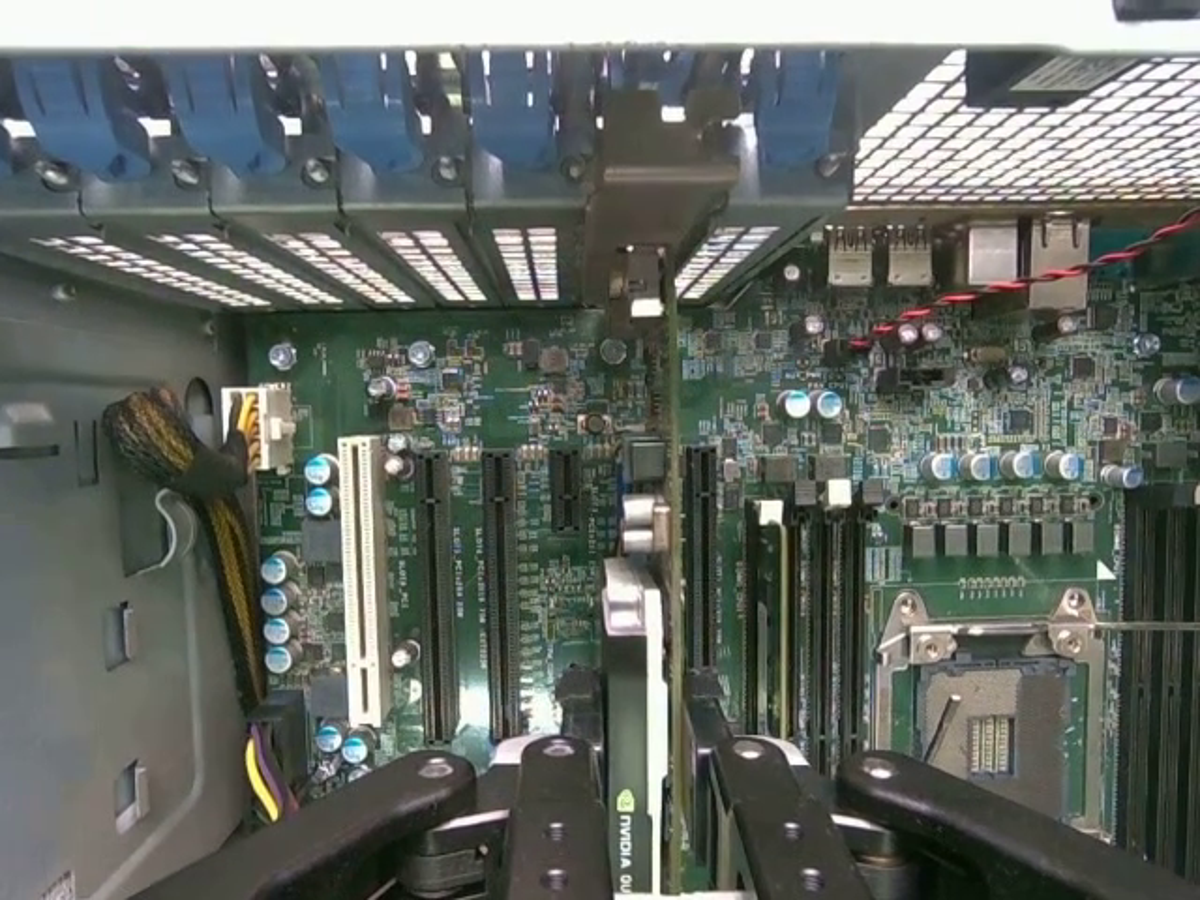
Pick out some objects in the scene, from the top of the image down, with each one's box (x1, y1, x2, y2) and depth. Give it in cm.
green motherboard: [248, 246, 1198, 836], 23.4 cm
black yellow cable bundle: [103, 388, 266, 712], 15.6 cm
blue silver capacitor: [812, 390, 844, 420], 22.6 cm
white pci slot: [338, 437, 392, 728], 21.2 cm
black pcie slot: [682, 446, 720, 669], 22.6 cm
black pcie slot: [482, 450, 521, 742], 22.7 cm
black pcie slot: [548, 450, 585, 534], 22.5 cm
blue silver capacitor: [1044, 450, 1084, 482], 22.8 cm
black pcie slot: [416, 452, 459, 744], 22.6 cm
blue silver capacitor: [304, 454, 338, 488], 21.8 cm
blue silver capacitor: [306, 488, 338, 518], 21.9 cm
black pcie slot: [1118, 493, 1200, 879], 24.0 cm
black memory slot: [741, 501, 767, 733], 23.2 cm
black pcie slot: [793, 508, 866, 774], 23.0 cm
blue silver capacitor: [261, 551, 300, 585], 22.2 cm
blue silver capacitor: [261, 581, 300, 617], 22.1 cm
blue silver capacitor: [262, 611, 300, 645], 22.1 cm
blue silver capacitor: [315, 722, 345, 754], 22.4 cm
blue silver capacitor: [341, 728, 375, 765], 22.5 cm

